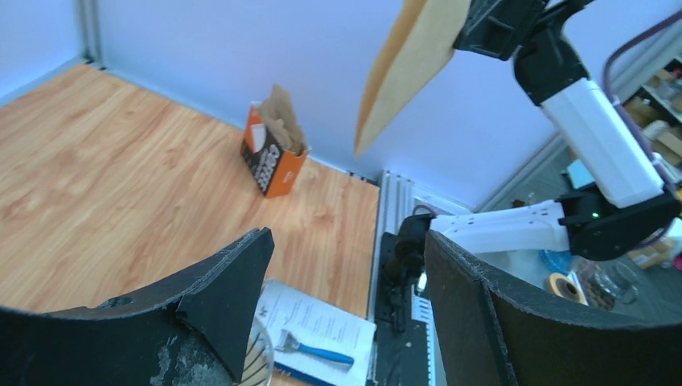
### how far left or right do the fingers have to go to be in line with the tan paper at <417, 51>
Measure in cm.
right: 4.2 cm

### Estimate depth: the tan paper at <417, 51>. Measure in cm.
~19.9 cm

